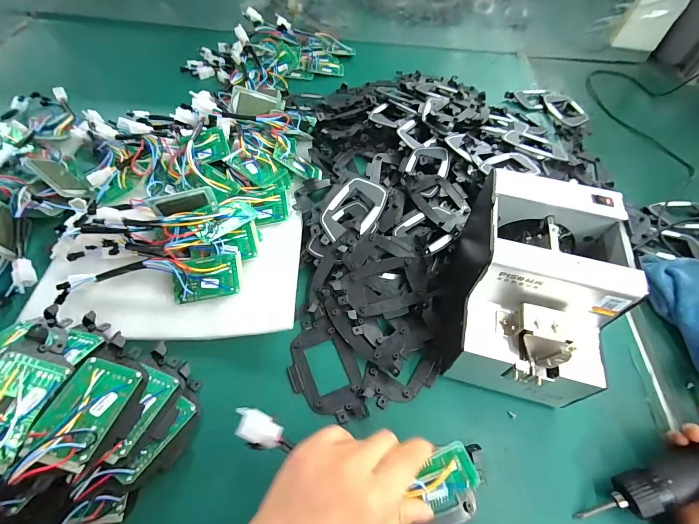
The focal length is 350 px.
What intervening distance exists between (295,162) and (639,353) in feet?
1.64

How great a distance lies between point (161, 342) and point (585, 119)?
0.78 metres

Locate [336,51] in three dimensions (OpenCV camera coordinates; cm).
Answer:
(-2.9, -47.9, 78.7)

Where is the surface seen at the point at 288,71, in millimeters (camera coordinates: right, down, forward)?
(-124, -390, 710)

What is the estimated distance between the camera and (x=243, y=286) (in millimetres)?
404

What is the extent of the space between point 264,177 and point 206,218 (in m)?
0.10

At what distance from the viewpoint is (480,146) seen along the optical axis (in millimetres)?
543

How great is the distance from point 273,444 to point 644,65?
3.834 ft

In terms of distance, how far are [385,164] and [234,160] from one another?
23.3 centimetres

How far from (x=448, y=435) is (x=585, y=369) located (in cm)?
14.1

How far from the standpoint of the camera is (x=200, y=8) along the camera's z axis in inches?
36.28

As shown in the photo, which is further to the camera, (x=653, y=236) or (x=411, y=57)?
(x=411, y=57)

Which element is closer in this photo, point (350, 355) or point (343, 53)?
point (350, 355)

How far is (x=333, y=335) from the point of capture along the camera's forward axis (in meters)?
0.39

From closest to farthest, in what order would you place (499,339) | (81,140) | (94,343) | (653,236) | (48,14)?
1. (499,339)
2. (94,343)
3. (653,236)
4. (81,140)
5. (48,14)

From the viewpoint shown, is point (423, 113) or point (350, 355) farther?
point (423, 113)

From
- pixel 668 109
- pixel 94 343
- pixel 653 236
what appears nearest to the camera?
pixel 94 343

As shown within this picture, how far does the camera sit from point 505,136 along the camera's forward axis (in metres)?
0.55

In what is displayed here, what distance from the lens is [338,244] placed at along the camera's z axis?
42.7cm

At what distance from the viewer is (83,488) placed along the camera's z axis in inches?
11.05

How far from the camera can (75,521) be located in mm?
280

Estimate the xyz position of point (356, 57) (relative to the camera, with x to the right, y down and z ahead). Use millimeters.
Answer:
(17, -479, 811)

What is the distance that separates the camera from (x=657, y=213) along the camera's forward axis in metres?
0.53
